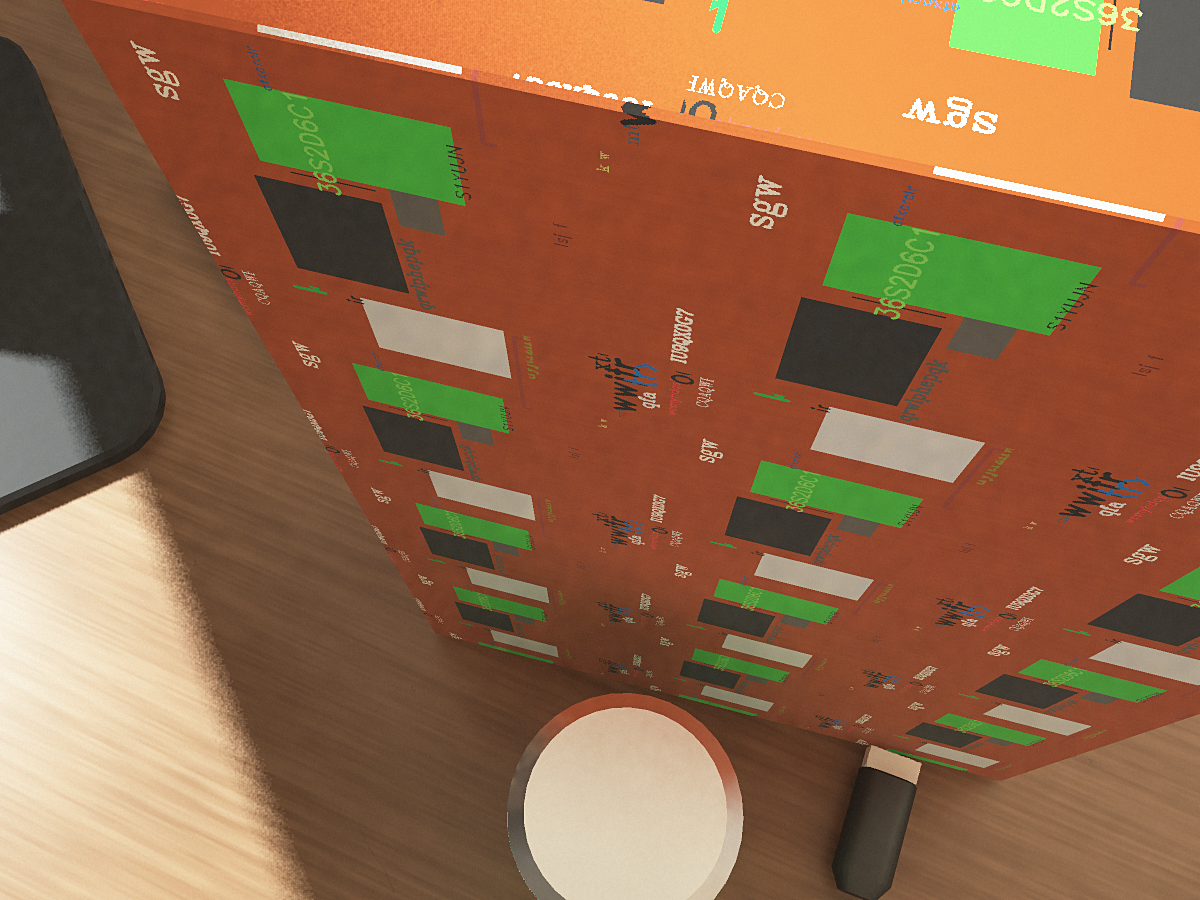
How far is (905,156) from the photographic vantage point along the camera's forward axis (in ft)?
0.373

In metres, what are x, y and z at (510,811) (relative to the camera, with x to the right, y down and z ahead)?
(-0.020, 0.081, 0.254)

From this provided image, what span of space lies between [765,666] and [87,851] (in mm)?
234

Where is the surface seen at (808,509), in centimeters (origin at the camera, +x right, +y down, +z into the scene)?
(3.7, 1.1, 20.3)

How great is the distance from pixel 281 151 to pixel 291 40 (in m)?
0.022

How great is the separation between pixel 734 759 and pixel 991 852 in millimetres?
88

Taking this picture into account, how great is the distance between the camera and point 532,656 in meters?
0.394

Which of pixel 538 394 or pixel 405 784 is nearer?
pixel 538 394

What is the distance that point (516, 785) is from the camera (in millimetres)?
256

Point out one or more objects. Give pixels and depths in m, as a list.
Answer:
- plug (875, 824): 0.365 m

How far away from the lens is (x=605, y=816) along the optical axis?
0.251 meters

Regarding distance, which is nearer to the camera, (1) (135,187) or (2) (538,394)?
(2) (538,394)

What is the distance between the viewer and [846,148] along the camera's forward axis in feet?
0.374

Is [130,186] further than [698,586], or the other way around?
[130,186]

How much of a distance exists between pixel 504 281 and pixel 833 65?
0.056 meters

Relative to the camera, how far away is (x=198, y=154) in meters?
0.146

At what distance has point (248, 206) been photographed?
0.508 feet

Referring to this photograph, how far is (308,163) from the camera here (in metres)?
0.141
